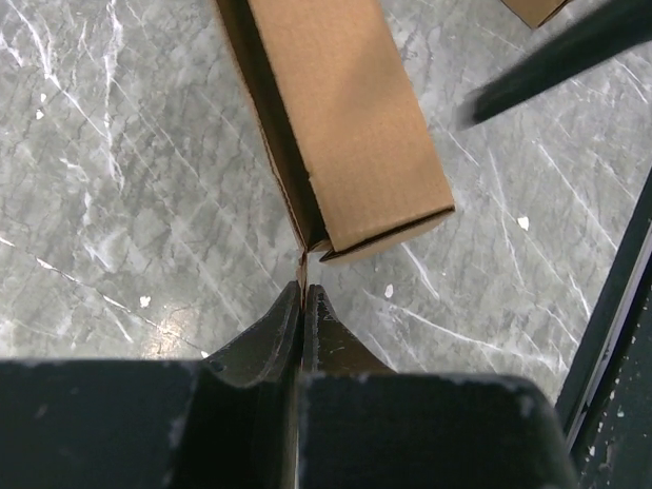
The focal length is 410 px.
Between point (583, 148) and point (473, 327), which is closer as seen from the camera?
point (473, 327)

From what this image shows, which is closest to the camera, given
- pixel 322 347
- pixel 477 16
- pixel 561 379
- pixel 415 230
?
pixel 322 347

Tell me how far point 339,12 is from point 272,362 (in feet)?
0.450

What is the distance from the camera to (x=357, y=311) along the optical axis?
0.250 meters

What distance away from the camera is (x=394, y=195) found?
147mm

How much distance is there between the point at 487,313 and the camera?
26.5 centimetres

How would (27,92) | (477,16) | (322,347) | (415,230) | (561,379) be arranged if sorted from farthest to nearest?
1. (477,16)
2. (561,379)
3. (27,92)
4. (415,230)
5. (322,347)

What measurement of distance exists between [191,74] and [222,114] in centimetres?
3.1

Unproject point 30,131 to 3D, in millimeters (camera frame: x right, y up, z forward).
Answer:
(-167, 64, 229)

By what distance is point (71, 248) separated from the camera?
0.225 meters

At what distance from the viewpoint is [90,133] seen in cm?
23.4

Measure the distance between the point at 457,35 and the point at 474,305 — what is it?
0.186 metres

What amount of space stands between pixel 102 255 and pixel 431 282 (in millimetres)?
195

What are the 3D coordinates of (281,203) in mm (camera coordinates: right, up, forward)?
(-27, 25, 250)

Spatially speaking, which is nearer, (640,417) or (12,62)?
(12,62)

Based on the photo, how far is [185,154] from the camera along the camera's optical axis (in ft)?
0.797

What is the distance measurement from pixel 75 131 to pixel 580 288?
33.5 centimetres

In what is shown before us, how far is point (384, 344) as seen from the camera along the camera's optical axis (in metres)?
0.251

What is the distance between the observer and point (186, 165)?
0.794 ft

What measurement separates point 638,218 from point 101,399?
362 millimetres

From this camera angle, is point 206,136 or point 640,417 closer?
point 206,136

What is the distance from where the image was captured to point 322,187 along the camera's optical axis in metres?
0.150

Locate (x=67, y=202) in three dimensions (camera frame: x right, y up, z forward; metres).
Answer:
(-0.144, 0.023, 0.228)
